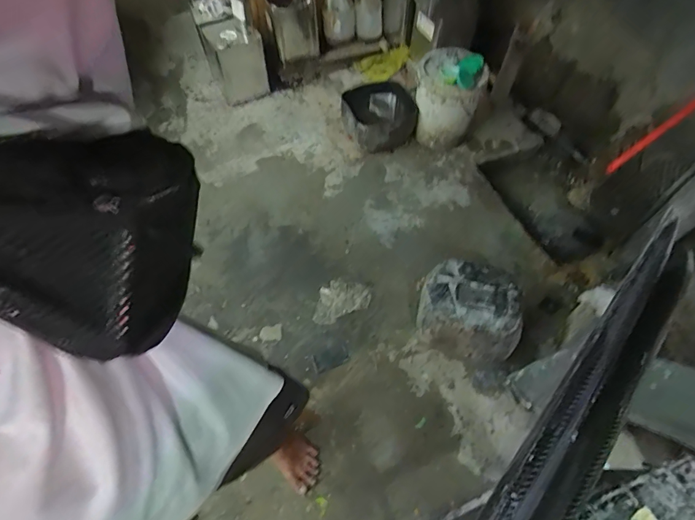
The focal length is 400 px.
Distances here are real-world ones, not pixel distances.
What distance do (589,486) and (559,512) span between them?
38 mm

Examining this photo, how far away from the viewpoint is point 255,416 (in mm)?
551

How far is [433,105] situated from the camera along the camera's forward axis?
5.116 ft

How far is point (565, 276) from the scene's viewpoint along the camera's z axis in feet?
4.909

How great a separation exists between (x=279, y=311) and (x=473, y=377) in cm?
67.7

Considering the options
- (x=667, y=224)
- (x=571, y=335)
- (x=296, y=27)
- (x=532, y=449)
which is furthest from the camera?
(x=296, y=27)

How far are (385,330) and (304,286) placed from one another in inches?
13.01

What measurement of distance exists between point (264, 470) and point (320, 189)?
106.4 centimetres

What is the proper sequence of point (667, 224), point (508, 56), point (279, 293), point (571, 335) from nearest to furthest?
1. point (667, 224)
2. point (571, 335)
3. point (279, 293)
4. point (508, 56)

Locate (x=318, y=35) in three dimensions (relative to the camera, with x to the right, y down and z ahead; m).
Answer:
(-0.137, -1.079, 1.939)

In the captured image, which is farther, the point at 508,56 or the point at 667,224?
the point at 508,56

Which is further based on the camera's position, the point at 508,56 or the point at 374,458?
the point at 508,56

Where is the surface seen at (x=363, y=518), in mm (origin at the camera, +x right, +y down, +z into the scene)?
(44, 692, 1078)

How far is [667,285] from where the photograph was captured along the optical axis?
1.660 ft

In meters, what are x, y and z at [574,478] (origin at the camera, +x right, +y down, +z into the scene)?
(0.207, 0.199, 0.367)

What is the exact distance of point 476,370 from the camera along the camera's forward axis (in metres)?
1.278

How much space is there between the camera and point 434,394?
4.171 ft

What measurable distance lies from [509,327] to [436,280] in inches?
10.31

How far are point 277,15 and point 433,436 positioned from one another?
1.861 m

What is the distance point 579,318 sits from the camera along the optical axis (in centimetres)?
119.4

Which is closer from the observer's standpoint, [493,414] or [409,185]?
[493,414]

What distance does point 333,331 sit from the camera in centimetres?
136.6

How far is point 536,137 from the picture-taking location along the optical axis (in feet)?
5.541
